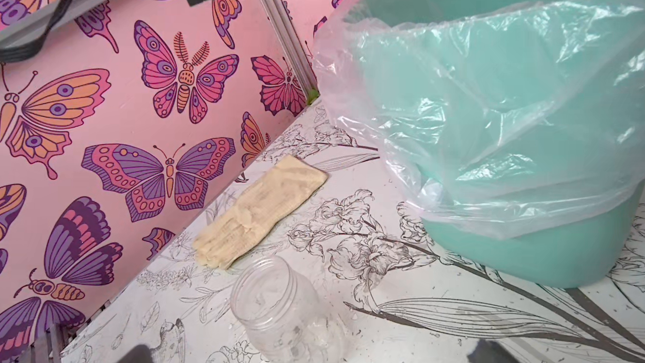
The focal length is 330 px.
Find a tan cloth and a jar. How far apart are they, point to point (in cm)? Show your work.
Tan cloth: pixel (287, 185), depth ≈ 59.6 cm
Jar: pixel (293, 324), depth ≈ 28.4 cm
Offset across the image ≈ 10.9 cm
Depth offset = 59.6 - 28.4 = 31.2 cm
Straight-line distance = √(offset across the image² + depth offset²) = √(10.9² + 31.2²) = 33.0 cm
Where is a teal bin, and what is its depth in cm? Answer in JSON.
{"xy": [520, 62], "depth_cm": 16.9}
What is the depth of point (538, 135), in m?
0.184
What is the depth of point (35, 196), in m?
0.558
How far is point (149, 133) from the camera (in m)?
0.652
